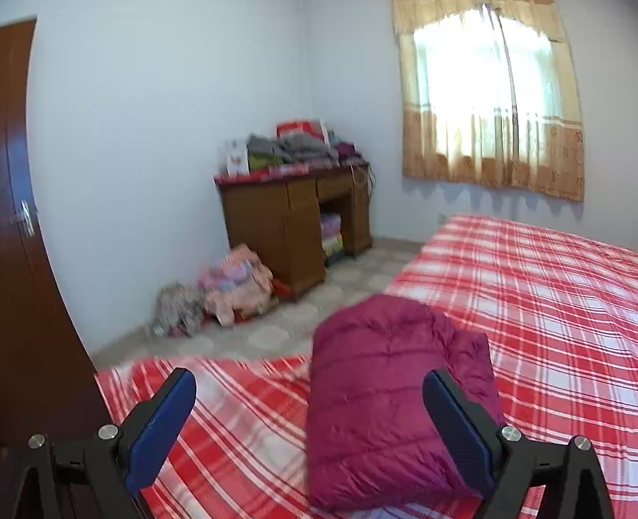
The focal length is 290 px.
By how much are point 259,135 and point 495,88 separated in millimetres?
1855

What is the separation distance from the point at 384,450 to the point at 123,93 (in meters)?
1.979

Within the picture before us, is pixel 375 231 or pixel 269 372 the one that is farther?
pixel 375 231

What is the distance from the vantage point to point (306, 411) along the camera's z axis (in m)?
0.326

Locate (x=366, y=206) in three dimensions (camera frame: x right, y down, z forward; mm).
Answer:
(409, -461, 2452)

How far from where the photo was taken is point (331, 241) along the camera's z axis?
222.5 centimetres

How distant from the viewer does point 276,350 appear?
1.365 meters

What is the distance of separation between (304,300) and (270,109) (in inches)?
61.45

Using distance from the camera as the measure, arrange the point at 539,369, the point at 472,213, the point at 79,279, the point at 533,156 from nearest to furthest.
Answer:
1. the point at 539,369
2. the point at 79,279
3. the point at 533,156
4. the point at 472,213

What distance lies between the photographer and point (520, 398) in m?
0.296

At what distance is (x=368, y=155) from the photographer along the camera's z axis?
96.52 inches

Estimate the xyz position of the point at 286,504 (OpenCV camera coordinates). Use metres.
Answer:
(-0.029, 0.238, 0.209)

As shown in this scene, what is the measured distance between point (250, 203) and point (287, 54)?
1.562 m

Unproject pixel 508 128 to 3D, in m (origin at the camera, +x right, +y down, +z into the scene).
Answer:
(1.384, -0.986, 1.638)

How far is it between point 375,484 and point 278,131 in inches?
96.05

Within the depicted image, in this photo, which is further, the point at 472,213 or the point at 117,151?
the point at 472,213

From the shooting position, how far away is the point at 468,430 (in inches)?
2.77

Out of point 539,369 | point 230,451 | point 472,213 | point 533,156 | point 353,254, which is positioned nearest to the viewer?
point 230,451

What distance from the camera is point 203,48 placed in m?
1.556

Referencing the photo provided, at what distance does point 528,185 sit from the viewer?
1693 millimetres

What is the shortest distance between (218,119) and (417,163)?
155.4 centimetres

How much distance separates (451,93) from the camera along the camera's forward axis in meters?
1.806

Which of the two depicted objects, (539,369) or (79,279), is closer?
(539,369)
